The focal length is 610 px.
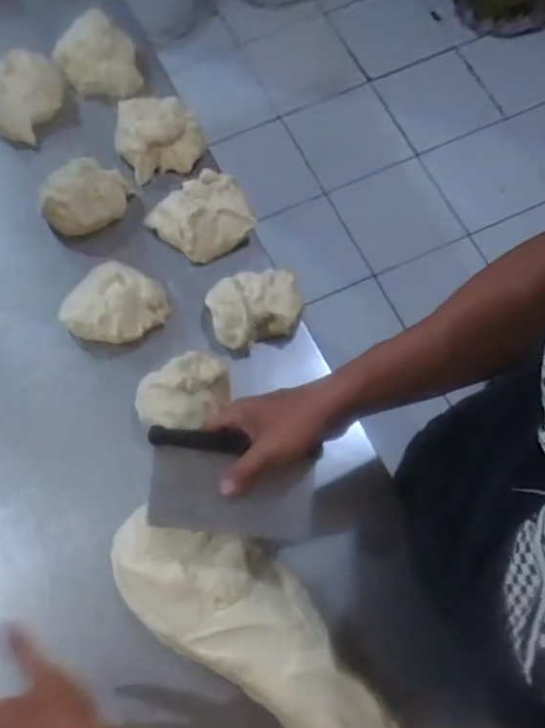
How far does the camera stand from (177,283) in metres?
0.778

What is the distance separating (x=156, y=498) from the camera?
0.537 meters

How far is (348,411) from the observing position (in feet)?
1.721

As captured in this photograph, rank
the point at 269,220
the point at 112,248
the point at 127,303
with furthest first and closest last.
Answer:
the point at 269,220
the point at 112,248
the point at 127,303

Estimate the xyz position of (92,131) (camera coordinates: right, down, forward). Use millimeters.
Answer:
(-245, -300, 873)

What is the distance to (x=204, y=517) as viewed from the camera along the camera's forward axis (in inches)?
21.21

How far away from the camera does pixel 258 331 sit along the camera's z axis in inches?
29.02

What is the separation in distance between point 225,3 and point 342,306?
3.792 ft

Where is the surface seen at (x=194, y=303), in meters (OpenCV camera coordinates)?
(-0.099, -0.068, 0.772)

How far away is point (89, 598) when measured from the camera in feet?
2.031

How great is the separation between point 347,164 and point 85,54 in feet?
4.008

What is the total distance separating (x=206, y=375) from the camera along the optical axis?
2.203ft

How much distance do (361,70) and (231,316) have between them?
5.605 ft

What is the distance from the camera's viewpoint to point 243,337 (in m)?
0.725

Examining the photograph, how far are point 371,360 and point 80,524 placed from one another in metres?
0.380

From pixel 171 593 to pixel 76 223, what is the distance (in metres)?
0.475

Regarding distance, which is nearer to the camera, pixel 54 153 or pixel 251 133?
pixel 54 153

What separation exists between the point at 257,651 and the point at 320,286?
1371mm

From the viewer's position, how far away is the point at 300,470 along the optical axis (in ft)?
1.787

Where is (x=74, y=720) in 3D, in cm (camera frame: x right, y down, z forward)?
(-14.1, 25.3, 38.6)

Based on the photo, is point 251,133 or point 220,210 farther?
point 251,133

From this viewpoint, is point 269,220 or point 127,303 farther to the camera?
point 269,220

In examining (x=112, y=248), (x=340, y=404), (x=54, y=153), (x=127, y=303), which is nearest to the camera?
(x=340, y=404)
